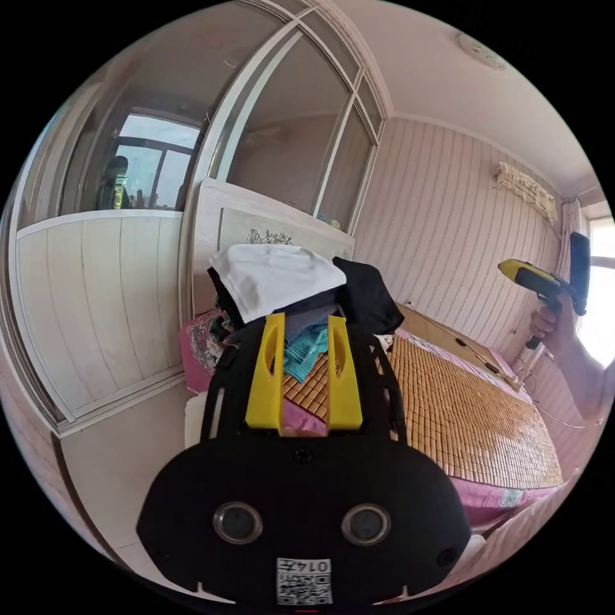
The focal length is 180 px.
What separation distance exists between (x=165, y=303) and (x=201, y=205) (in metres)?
0.565

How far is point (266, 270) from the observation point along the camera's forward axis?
1.605ft

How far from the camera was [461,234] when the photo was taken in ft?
5.379

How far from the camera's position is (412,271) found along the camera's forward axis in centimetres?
205.6

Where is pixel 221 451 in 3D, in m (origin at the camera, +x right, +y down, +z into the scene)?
(-0.028, 0.045, 0.045)

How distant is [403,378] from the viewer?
2.493 feet

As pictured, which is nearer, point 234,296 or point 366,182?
point 234,296

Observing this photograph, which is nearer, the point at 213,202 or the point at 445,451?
the point at 445,451

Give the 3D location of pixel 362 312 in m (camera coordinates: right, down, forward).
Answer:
(0.192, -0.003, 0.633)

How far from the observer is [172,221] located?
67.1 cm

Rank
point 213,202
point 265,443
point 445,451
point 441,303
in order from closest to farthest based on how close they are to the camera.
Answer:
point 265,443, point 445,451, point 213,202, point 441,303

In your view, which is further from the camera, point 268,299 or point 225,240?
point 225,240

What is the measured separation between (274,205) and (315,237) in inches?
21.81

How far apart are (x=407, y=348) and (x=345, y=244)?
4.728 ft

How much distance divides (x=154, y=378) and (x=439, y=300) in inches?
114.38

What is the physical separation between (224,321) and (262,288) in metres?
0.223

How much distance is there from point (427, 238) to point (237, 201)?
220.6 cm

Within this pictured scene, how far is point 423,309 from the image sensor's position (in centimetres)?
203.5

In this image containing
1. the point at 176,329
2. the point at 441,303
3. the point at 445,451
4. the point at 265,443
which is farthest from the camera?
the point at 441,303

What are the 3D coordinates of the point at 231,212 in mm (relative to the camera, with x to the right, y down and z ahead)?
(-382, -501, 762)

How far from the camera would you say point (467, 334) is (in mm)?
1774

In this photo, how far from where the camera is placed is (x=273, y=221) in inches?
39.48

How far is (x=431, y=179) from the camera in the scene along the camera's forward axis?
164.4cm
